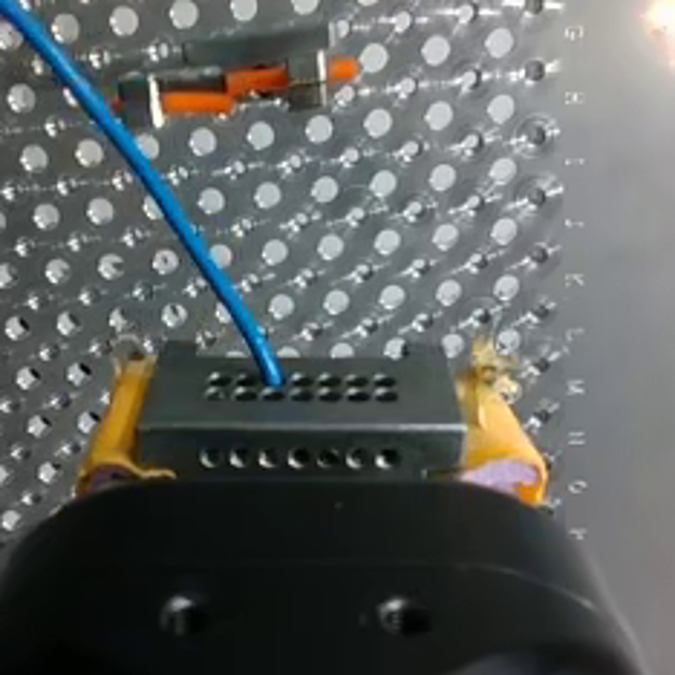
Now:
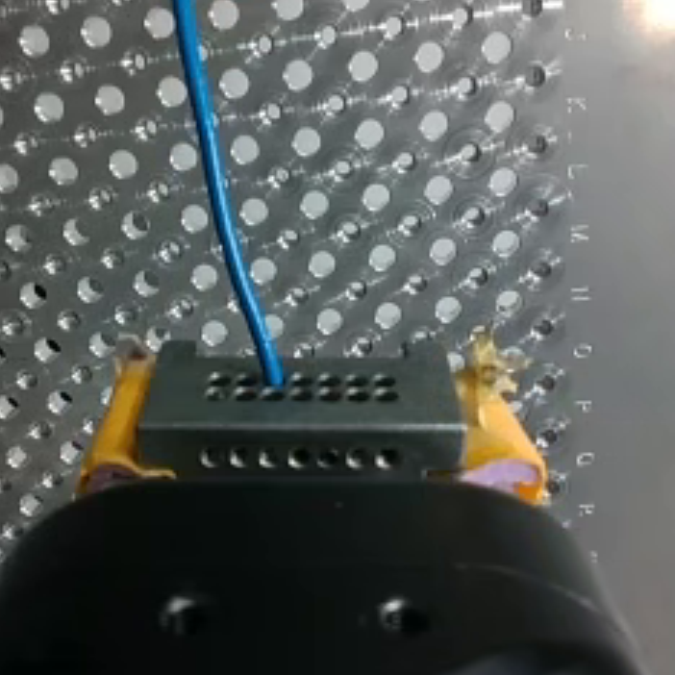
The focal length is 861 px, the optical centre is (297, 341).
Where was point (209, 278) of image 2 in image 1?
hidden
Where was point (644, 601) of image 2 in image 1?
out of view
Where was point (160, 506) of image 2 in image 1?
on the gripper
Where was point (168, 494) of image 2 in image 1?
on the gripper
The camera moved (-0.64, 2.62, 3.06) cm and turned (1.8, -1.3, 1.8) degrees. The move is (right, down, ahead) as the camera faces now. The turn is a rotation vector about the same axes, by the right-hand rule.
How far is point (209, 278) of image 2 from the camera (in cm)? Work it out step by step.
In image 1: hidden, so can't triangulate
Depth ~ 29.3 cm
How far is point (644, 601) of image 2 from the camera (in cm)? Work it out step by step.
In image 1: out of view, so can't triangulate
Depth ~ 32.1 cm
